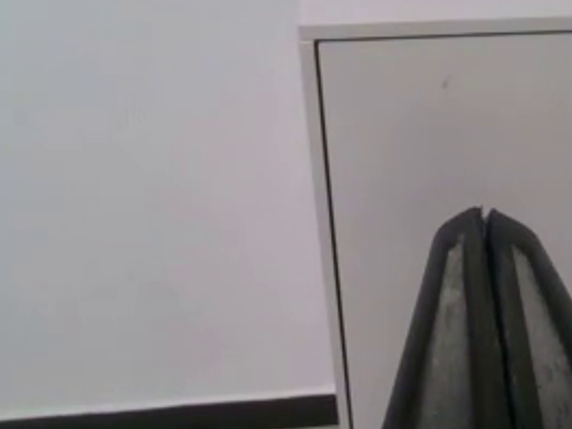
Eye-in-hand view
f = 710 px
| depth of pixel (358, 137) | 47 cm |
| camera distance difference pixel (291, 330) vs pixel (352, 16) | 54 cm |
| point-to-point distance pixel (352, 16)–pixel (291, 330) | 61 cm |
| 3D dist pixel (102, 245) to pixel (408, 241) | 48 cm |
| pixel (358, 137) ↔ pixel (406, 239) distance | 10 cm |
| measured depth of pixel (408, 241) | 53 cm |
